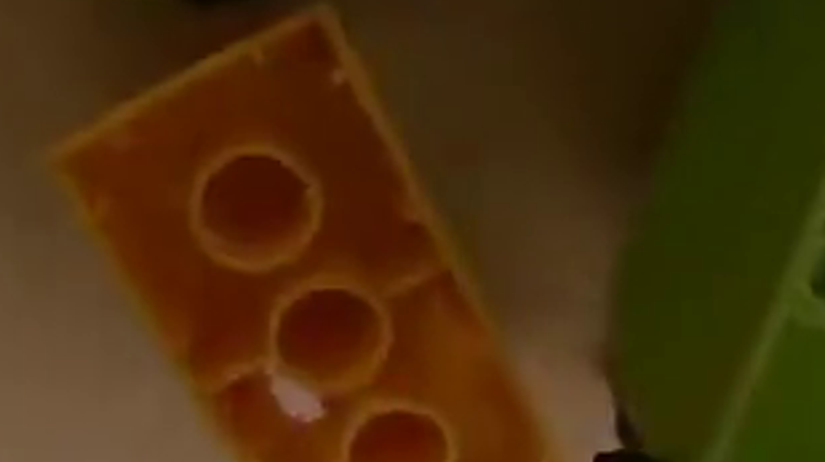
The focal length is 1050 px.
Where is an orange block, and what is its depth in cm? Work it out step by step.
Position in the image: (332, 409)
Edges: (196, 390), (449, 252)
Apparent size = √((449 - 196)² + (390 - 252)²) = 288 px
Physical size ≈ 3.0 cm
Depth = focal length · physical size / apparent size = 1050 · 3.0 / 288 = 10.9 cm
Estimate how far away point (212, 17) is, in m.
0.123
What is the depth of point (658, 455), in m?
0.097
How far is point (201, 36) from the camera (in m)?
0.123
